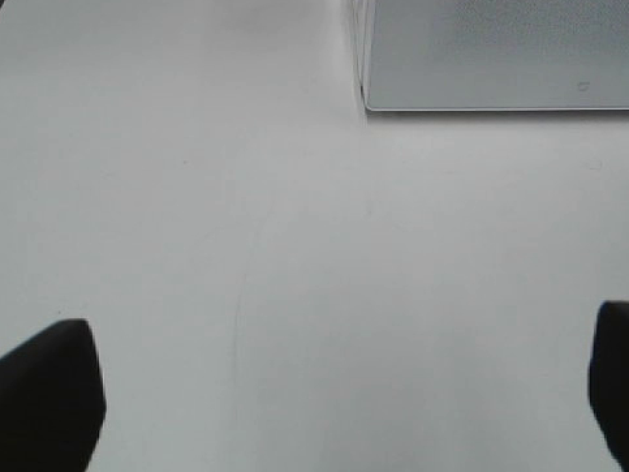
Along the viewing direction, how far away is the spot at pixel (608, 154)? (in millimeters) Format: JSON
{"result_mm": 503}

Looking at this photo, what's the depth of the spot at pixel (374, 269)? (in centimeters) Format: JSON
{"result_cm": 43}

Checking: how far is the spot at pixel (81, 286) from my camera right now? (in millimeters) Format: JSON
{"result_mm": 425}

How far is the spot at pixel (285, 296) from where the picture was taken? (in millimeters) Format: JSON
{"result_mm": 420}

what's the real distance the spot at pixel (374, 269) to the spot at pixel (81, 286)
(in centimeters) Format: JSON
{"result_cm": 19}

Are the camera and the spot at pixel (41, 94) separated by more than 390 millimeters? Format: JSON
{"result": true}

